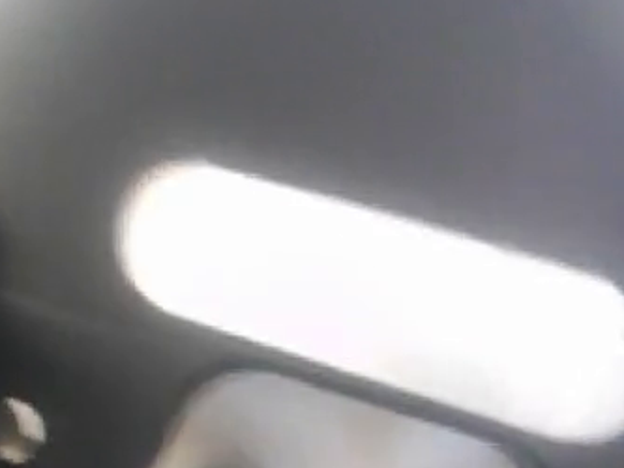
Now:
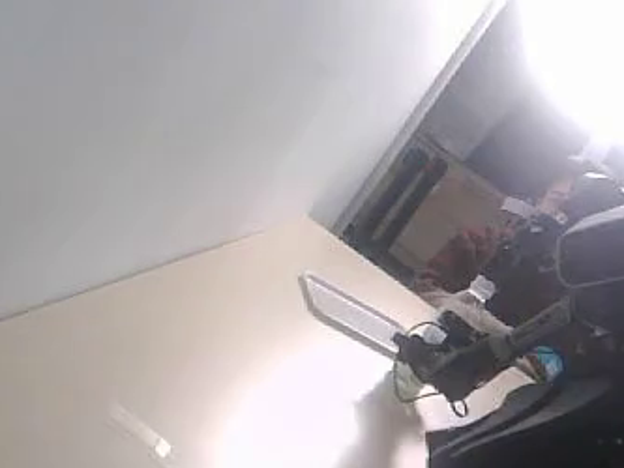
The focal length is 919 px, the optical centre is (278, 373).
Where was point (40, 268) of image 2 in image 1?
out of view
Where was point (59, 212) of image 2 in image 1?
out of view
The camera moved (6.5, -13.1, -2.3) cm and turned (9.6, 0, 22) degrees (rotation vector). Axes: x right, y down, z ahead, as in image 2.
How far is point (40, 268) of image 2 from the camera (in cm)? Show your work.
In image 1: out of view, so can't triangulate
Estimated depth ≈ 92.7 cm
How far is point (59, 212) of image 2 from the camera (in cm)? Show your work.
In image 1: out of view, so can't triangulate
Estimated depth ≈ 86.3 cm
